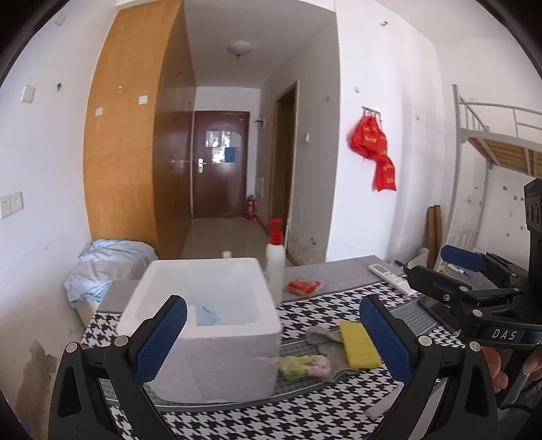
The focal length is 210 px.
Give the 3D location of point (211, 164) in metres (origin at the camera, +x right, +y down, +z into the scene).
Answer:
(-1.119, -1.304, 3.555)

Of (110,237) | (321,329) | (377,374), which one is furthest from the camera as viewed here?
(110,237)

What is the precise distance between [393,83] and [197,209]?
3.626m

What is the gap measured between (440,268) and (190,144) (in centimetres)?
390.3

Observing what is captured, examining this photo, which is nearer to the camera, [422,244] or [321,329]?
[321,329]

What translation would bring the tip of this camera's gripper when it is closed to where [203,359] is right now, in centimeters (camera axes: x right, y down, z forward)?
(-7.3, 9.7, 5.5)

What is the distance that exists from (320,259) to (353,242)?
0.315m

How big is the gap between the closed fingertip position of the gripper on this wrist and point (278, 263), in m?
0.310

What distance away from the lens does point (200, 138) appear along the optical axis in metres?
3.336

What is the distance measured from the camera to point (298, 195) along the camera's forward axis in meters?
2.084

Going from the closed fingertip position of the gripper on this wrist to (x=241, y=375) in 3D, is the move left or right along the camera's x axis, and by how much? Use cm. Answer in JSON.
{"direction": "left", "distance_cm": 3.7}

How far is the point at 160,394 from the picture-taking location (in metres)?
0.201

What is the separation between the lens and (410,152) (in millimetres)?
1546

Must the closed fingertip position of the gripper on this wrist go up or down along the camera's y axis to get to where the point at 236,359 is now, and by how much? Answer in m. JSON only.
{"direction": "down", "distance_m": 0.099}

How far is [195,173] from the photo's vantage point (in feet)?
11.539

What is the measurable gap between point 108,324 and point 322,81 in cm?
202.4

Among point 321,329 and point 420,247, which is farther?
point 420,247

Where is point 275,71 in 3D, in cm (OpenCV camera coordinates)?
(4.4, -250.0, 244.1)

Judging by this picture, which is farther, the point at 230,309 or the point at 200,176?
the point at 200,176

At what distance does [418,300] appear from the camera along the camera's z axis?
47.5cm

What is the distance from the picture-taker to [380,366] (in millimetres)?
290

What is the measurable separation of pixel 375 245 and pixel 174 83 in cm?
241.3

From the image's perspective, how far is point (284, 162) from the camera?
2.776 m

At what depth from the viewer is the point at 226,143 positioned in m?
3.497

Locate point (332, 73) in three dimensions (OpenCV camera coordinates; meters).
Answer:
(0.475, -1.288, 1.234)

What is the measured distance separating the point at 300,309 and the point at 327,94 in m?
1.643

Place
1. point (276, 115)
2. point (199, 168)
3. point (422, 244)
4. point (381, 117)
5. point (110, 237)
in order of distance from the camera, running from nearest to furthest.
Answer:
point (110, 237)
point (381, 117)
point (422, 244)
point (276, 115)
point (199, 168)
